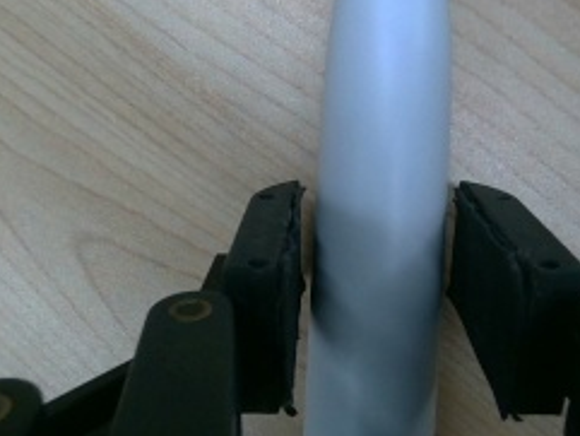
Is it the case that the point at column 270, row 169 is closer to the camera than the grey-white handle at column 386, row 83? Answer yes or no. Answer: No.
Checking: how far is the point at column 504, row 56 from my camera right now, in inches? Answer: Around 4.1 in.
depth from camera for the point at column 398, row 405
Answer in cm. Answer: Around 8.4 cm.
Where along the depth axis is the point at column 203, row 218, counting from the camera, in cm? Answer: Around 11.7 cm.
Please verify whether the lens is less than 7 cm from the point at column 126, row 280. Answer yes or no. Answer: No.
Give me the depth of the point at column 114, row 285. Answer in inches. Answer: Around 4.7 in.
